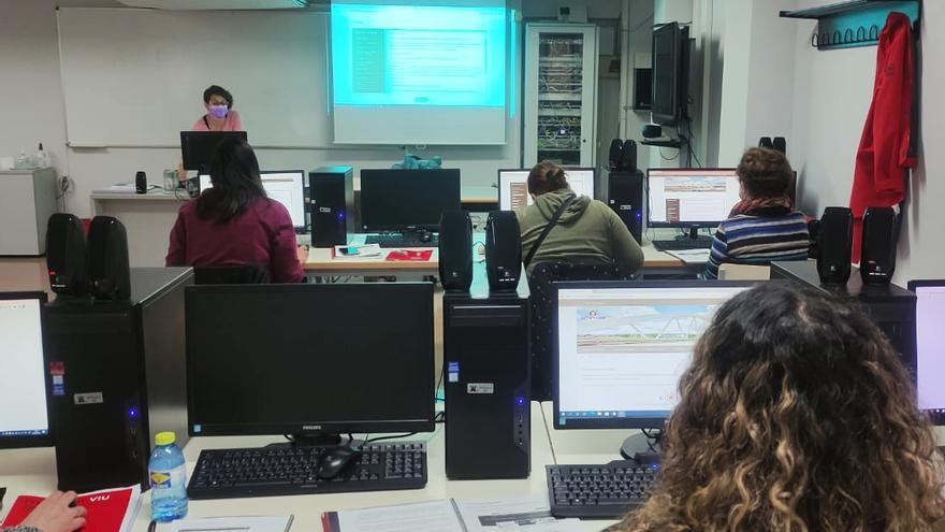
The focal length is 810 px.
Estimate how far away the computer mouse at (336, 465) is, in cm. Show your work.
Edge pixels: (351, 446), (320, 479)
Physical size ≈ 9.3 cm
Size in pixels = √((351 − 320)² + (479 − 446)²) = 45 px
Depth = focal length × physical size / size in pixels = 810 × 9.3 / 45 = 167.4 cm
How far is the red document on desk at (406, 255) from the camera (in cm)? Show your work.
Edge pixels: (386, 255), (431, 255)
Physical size ≈ 23.5 cm
Size in pixels = 431 − 386 = 45 px
Depth = focal length × physical size / size in pixels = 810 × 23.5 / 45 = 423.0 cm
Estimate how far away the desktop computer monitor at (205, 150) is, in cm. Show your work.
Edge pixels: (180, 140), (247, 140)
Physical size ≈ 40.8 cm
Size in pixels = 247 − 180 = 67 px
Depth = focal length × physical size / size in pixels = 810 × 40.8 / 67 = 493.3 cm
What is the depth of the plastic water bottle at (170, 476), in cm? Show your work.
Edge pixels: (165, 431), (169, 522)
Physical size ≈ 17.2 cm
Size in pixels = √((169 − 165)² + (522 − 431)²) = 91 px
Depth = focal length × physical size / size in pixels = 810 × 17.2 / 91 = 153.1 cm
